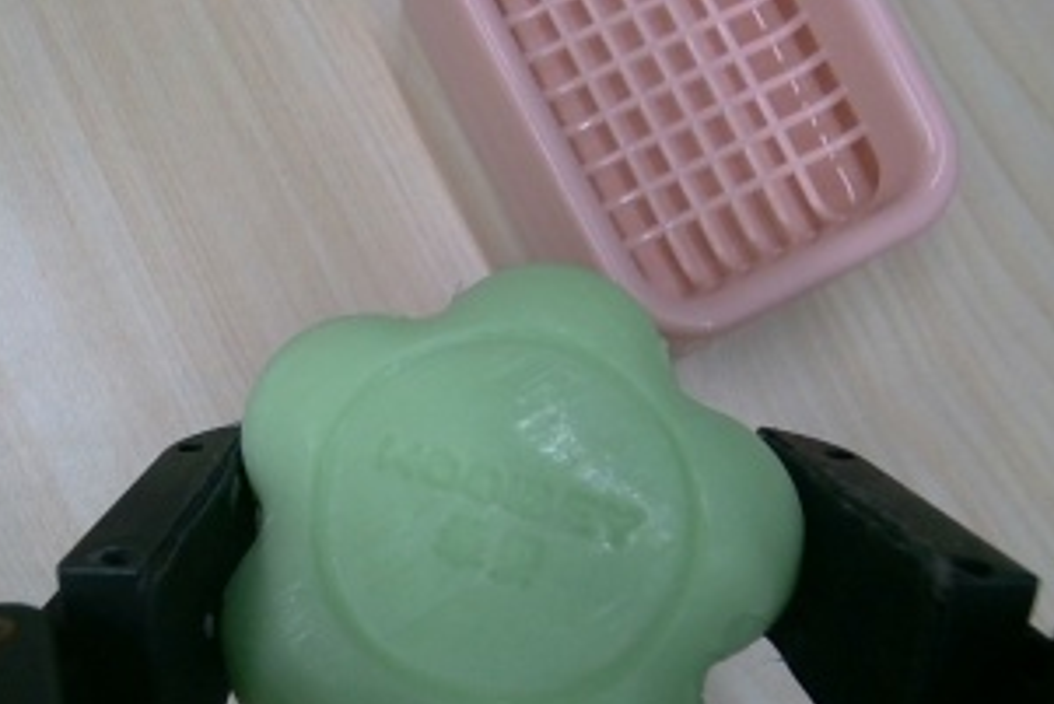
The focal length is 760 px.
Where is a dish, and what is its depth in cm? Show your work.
Position in the image: (716, 145)
Edges: (488, 166), (954, 166)
Span in the image = 954 - 488 = 466 px
Physical span ≈ 9.9 cm
Depth = focal length · physical span / span in the image = 760 · 9.9 / 466 = 16.1 cm
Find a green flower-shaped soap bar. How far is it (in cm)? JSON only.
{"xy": [509, 551], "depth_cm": 7.1}
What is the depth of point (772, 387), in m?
0.19
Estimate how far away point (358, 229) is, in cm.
18.6
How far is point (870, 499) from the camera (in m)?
0.08
